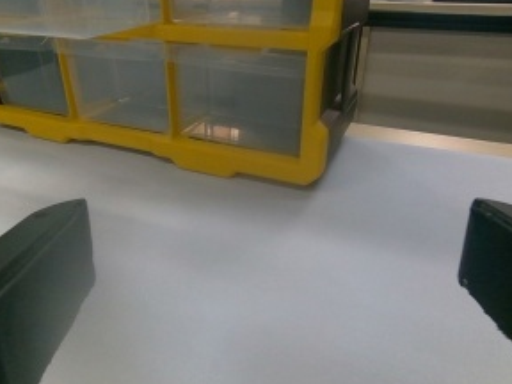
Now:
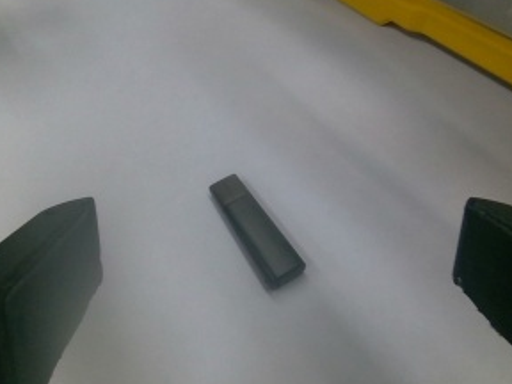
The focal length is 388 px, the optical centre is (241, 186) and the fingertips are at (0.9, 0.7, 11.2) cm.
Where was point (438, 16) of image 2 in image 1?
[90, 126]
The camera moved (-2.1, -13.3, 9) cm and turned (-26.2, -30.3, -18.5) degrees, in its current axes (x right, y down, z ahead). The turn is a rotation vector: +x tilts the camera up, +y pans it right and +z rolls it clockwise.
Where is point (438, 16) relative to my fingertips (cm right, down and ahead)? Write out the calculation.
Match in image 1: (90, 126)
Lens distortion: small
Without the rotation = (90, 126) rotated by (26.2, 30.3, 18.5) degrees = (359, -98)
Disparity in y = -98 − 16 = -114 px
Pixels from centre = -98 − 186 = -284 px
Depth = (focal length × move down − pixels from centre × move ahead) ÷ disparity = (388 × (-13.3) − (-284) × 9) ÷ (-114) = (-5160.4 − (-2556)) ÷ (-114) = -2604.4 ÷ (-114) = 22.8 cm
Right of the camera ≈ 11.7 cm
Down from the camera ≈ -10.1 cm
From the fingertips = (right, down, depth) − fingertips = (11.7, -10.1, 22.8) − (0.9, 0.7, 11.2) = (10.8, -10.8, 11.6) cm
Would closing now pinch that exact spot? no
